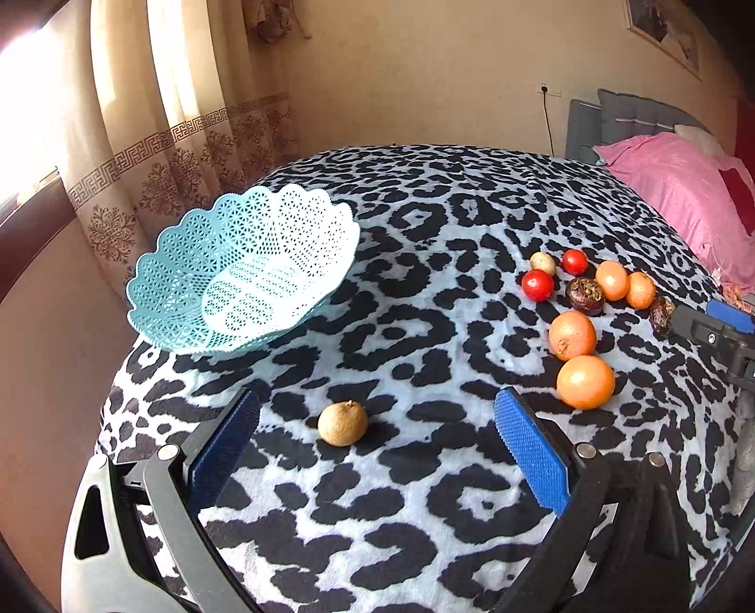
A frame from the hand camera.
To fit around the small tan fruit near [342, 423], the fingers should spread 2.9 cm.
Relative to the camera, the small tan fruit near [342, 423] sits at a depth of 15.3 cm.
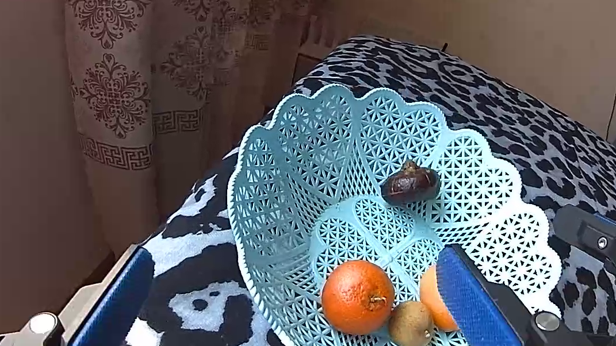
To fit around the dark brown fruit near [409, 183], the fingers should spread 3.8 cm.
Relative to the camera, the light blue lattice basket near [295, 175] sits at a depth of 22.4 cm.
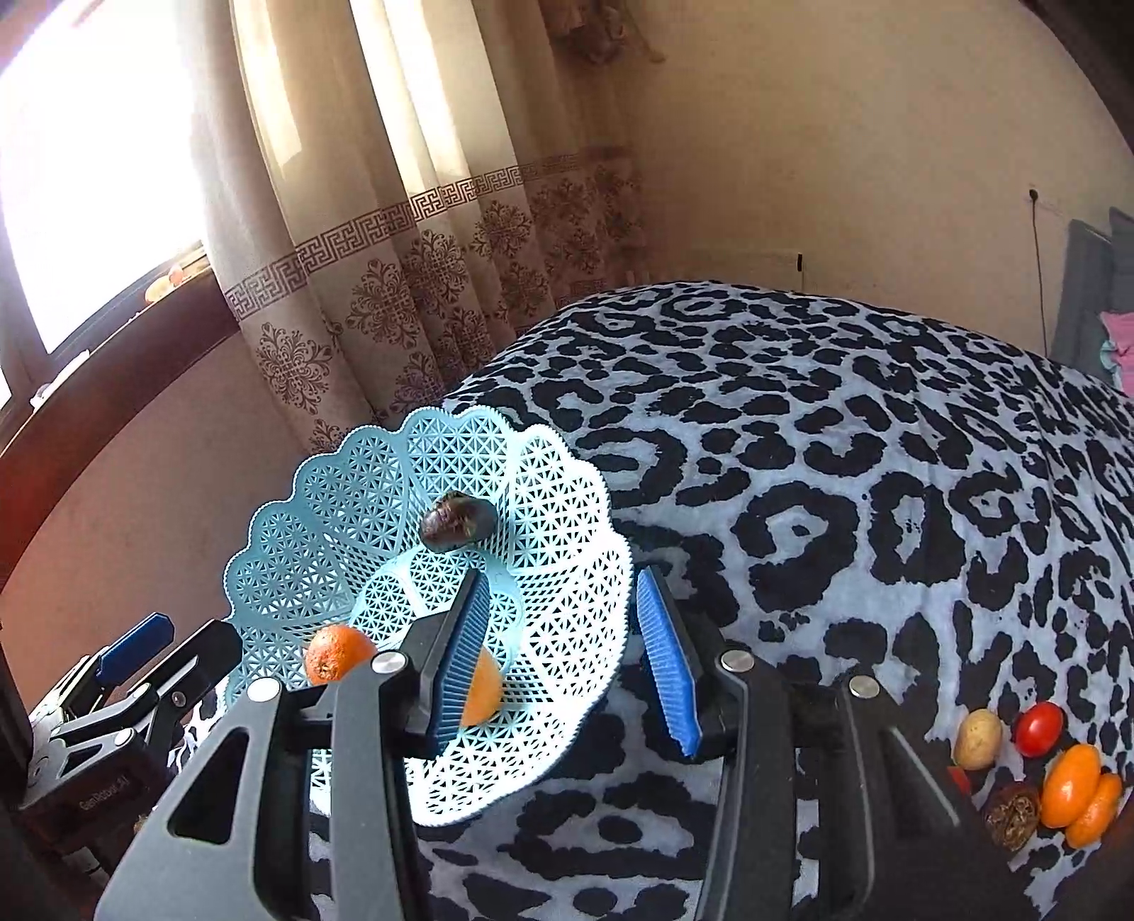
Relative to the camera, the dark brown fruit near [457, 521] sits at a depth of 22.4 cm.
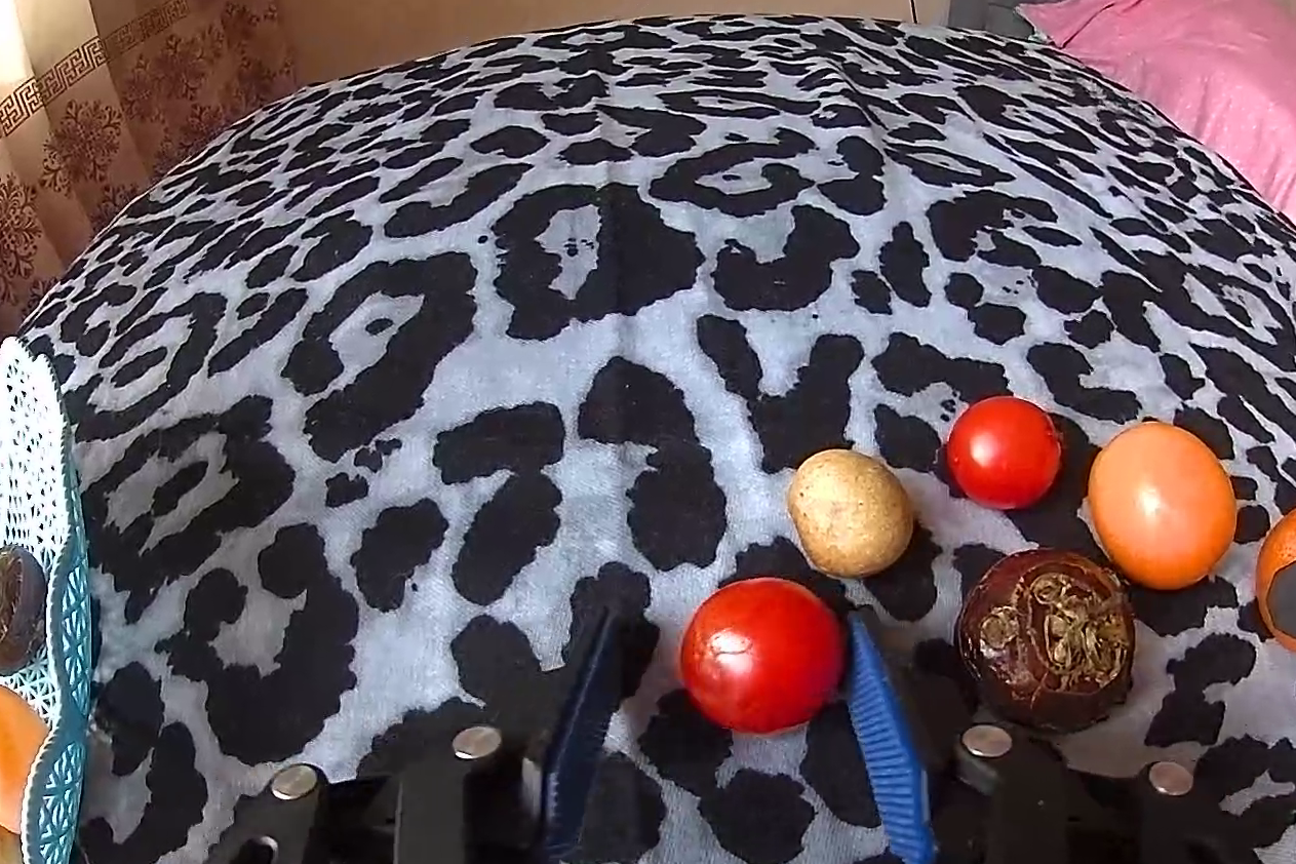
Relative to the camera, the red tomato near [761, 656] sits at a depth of 10.5 cm.
